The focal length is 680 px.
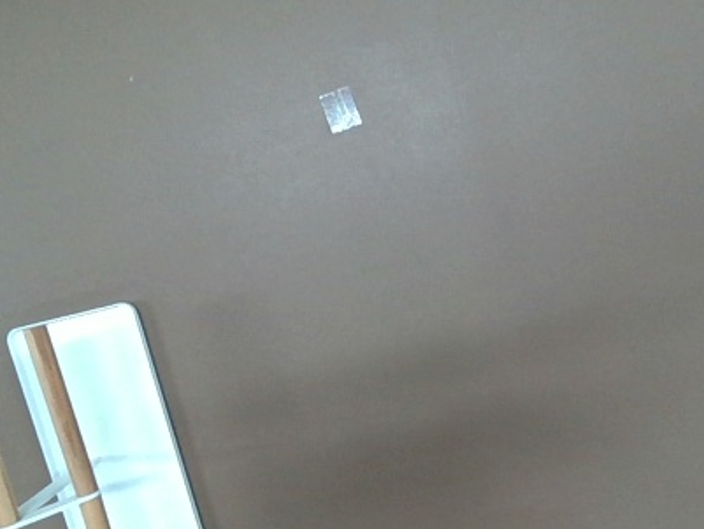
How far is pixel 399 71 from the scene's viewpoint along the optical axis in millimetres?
525

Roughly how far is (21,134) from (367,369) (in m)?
0.324

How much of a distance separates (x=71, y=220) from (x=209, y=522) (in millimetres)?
268

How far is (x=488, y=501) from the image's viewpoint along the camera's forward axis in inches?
21.35

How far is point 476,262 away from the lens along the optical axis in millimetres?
530

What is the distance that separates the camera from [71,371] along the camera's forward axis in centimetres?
55.5

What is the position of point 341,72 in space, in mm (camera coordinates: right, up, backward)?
(-7, 144, -528)

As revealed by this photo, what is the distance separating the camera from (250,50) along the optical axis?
20.92 inches

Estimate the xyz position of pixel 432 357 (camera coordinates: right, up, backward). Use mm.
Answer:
(65, -75, -537)

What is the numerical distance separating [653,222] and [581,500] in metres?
0.232

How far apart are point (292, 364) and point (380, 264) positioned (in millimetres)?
107

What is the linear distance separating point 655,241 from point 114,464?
470 millimetres

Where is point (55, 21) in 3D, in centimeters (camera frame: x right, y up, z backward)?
(-22.3, 18.2, -54.0)

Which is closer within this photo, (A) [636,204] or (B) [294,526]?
(A) [636,204]

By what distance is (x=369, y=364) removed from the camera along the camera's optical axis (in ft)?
1.775

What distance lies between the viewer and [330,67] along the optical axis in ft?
1.734

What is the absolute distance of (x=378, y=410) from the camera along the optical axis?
1.782 ft

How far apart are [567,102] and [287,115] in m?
0.214

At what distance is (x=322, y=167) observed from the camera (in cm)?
53.3
